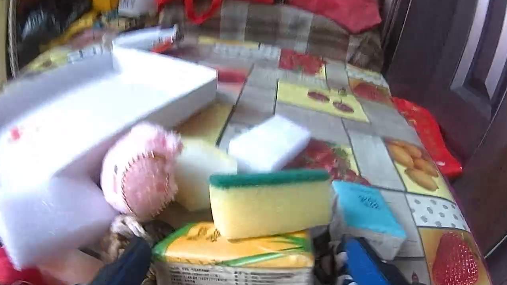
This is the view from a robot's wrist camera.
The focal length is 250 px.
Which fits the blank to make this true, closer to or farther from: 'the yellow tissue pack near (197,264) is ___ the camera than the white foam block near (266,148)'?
Closer to.
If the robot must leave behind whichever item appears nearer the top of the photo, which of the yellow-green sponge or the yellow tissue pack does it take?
The yellow tissue pack.
